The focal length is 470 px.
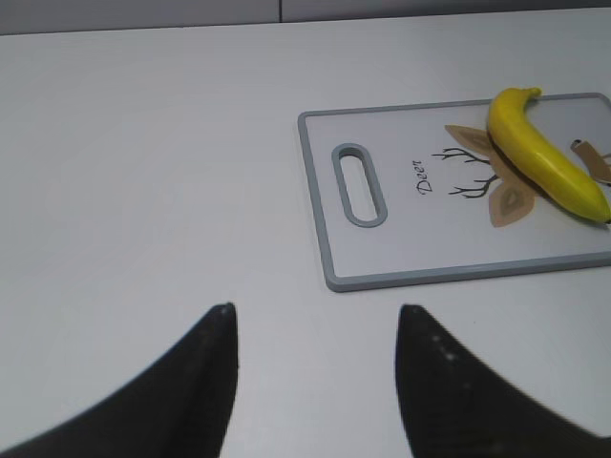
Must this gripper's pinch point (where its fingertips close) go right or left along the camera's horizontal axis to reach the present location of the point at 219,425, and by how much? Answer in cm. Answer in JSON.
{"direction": "left", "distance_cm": 2.1}

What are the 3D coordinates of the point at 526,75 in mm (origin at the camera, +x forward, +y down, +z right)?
(585, -172, 271)

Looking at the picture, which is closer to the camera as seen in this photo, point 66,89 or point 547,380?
point 547,380

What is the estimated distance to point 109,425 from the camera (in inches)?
2.69

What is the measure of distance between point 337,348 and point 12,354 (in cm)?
23.8

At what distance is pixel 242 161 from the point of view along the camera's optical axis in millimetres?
479

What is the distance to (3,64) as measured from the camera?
0.58 m

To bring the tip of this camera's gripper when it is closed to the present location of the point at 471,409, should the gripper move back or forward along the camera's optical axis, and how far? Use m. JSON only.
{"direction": "back", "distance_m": 0.046}

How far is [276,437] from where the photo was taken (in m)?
0.31

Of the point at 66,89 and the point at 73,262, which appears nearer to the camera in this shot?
the point at 73,262

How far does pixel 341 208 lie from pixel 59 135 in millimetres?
308

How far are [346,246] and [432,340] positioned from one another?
1.011 ft

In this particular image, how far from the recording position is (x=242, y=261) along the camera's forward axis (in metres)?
0.40

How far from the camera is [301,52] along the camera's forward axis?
0.61 metres

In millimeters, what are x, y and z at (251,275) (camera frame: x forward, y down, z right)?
(392, 51, -47)

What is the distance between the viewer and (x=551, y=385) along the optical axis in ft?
1.12

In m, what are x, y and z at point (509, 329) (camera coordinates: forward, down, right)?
(0.368, 0.090, 0.157)

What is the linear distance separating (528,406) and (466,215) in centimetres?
37.5

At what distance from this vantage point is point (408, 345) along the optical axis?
0.348ft

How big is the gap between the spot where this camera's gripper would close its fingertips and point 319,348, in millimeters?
243

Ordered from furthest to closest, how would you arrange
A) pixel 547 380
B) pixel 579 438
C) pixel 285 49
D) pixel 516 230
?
pixel 285 49 > pixel 516 230 > pixel 547 380 > pixel 579 438

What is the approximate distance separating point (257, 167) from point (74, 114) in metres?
0.22

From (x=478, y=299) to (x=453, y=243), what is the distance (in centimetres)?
5.2

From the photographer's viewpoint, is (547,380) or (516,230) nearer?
(547,380)

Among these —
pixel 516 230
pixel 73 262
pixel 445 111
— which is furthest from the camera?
pixel 445 111

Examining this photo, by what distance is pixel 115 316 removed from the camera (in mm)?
366

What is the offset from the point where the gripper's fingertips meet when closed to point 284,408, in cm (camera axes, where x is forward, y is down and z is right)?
(20.5, 10.2, -1.8)
